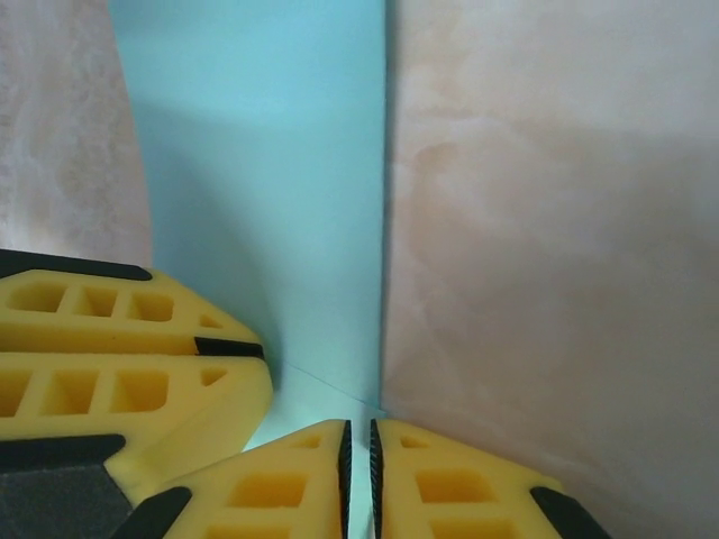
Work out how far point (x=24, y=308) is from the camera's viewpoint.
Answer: 9.9 cm
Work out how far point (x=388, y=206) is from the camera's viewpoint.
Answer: 9.0 cm
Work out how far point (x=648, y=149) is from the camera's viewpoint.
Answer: 6.2 cm
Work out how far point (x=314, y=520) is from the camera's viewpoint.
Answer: 5.7 cm
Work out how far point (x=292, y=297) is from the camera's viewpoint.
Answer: 10.8 cm
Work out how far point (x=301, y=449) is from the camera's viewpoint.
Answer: 7.5 cm
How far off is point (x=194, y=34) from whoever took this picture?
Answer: 12.2 cm
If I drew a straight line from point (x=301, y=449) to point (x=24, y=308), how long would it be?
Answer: 7.3 cm
